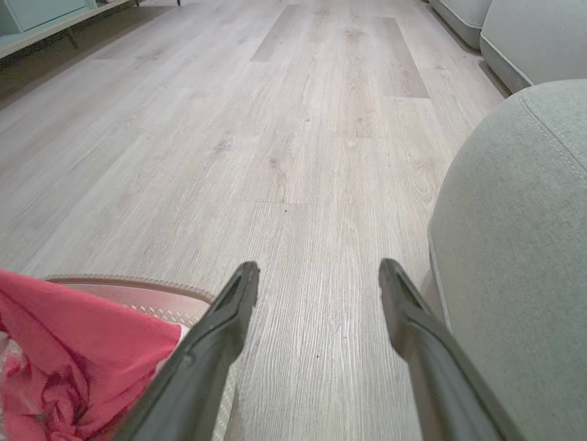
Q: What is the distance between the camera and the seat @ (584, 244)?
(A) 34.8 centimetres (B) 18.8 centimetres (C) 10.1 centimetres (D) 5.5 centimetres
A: B
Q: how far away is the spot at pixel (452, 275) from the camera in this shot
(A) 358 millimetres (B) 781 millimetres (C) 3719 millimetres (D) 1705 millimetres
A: A
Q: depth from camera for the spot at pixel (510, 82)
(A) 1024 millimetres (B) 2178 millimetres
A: A
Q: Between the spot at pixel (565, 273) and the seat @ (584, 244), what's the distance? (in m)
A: 0.023 metres
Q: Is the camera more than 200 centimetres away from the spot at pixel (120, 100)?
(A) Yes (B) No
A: B
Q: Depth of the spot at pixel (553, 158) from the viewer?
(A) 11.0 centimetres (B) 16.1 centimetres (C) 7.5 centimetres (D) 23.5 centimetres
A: D
